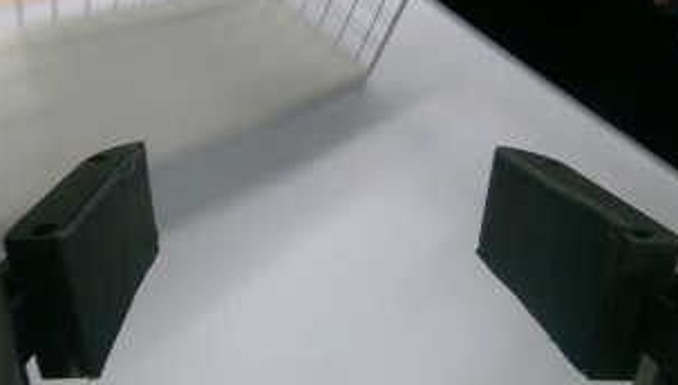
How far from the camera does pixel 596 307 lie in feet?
0.27

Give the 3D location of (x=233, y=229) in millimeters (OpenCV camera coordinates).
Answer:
(-66, 23, 297)

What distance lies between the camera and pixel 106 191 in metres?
0.08

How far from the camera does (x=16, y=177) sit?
0.26m

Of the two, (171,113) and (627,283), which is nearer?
(627,283)

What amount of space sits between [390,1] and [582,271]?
56.6cm

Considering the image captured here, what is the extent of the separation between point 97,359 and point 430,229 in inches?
12.04

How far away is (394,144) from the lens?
1.349ft

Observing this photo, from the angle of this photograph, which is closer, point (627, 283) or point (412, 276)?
point (627, 283)

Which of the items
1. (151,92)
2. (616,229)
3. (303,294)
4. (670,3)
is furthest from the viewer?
(151,92)

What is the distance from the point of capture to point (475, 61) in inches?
22.43

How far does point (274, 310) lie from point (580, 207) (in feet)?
0.70

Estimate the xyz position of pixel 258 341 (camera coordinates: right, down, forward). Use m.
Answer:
(-0.044, 0.080, 0.257)

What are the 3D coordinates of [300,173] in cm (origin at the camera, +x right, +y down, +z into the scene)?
(-2.8, -1.4, 35.0)

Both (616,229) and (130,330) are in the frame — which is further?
(130,330)

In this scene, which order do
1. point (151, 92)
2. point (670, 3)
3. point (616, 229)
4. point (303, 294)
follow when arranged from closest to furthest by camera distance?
point (616, 229), point (670, 3), point (303, 294), point (151, 92)

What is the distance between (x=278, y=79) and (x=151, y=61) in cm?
10.5

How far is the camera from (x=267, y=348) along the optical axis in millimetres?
257

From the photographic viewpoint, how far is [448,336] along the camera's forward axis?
308mm

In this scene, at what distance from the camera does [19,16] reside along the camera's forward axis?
1.120ft

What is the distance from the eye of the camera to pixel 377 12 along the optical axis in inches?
21.74

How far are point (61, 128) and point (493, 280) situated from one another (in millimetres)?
308

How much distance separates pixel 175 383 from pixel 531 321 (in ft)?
0.78
